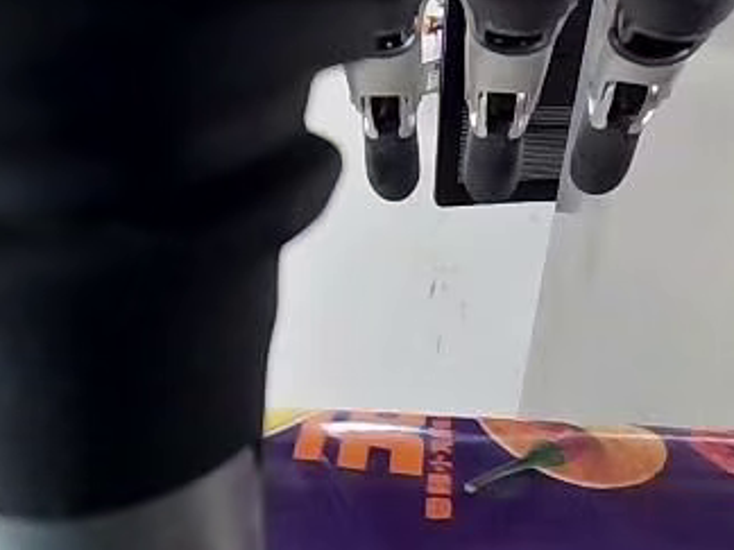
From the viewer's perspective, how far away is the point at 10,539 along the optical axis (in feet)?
0.205

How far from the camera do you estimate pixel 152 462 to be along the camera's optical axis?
2.37 inches

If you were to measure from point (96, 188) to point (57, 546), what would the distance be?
35 millimetres

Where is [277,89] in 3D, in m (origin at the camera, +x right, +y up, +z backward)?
(-0.007, 0.015, -0.055)

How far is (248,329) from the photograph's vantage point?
0.062 m

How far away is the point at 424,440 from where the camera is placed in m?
0.128

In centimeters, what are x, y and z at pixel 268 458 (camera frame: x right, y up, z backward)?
(-1.8, -3.4, -12.3)

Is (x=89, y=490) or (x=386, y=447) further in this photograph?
(x=386, y=447)

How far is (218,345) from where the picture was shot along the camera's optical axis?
60mm

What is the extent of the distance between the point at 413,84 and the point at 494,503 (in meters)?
0.093

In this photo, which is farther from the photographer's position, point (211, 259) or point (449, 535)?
point (449, 535)

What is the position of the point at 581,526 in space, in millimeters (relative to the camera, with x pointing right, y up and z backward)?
(37, -44, -115)

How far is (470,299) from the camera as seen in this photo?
0.839 metres

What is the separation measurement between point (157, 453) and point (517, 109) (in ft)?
0.427

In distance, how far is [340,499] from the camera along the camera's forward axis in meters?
0.117

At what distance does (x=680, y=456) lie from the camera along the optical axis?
0.126 m

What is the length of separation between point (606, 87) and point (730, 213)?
0.193 metres

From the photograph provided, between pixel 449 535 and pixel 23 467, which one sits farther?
pixel 449 535

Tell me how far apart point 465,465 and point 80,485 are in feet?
0.258

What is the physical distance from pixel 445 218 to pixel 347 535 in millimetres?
763

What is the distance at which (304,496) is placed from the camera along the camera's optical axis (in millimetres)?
117
